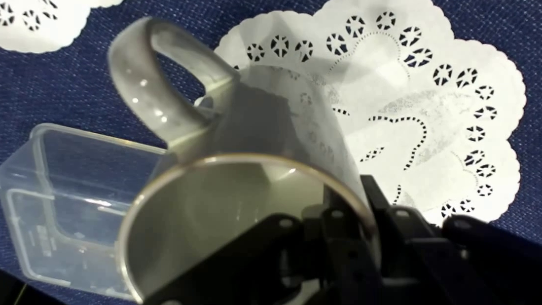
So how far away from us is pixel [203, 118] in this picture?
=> 12.6 cm
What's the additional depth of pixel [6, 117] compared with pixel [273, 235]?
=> 16.8 cm
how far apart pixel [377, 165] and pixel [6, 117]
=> 28.2 cm
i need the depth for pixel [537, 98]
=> 22.7 cm
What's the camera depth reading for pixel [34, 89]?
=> 26.6 cm
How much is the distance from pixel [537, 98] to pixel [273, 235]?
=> 21.3 cm
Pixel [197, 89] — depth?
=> 25.2 cm
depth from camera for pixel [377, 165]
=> 26.6 cm
